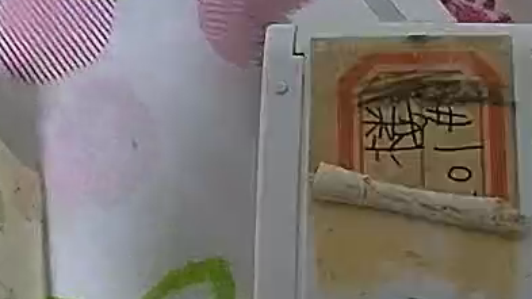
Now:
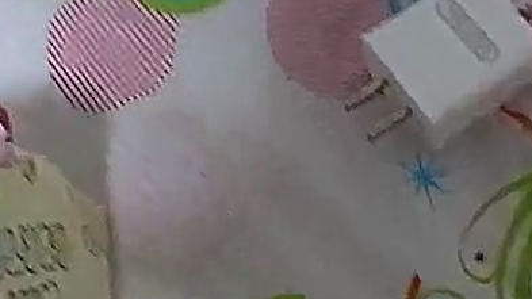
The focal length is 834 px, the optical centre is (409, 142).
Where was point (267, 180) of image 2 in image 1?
[193, 150]
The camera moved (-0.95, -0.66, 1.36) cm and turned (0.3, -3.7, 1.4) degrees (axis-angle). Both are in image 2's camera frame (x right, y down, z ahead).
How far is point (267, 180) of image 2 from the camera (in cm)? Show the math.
Match in image 1: (193, 150)
Lens distortion: too large to triangulate
Depth: about 27.0 cm
